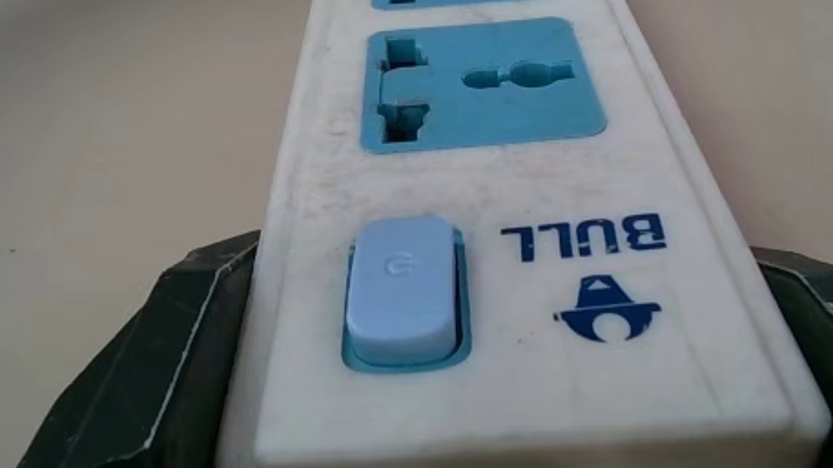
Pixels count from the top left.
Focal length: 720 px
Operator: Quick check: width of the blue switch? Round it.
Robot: 1 cm
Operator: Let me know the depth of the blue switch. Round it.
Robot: 7 cm
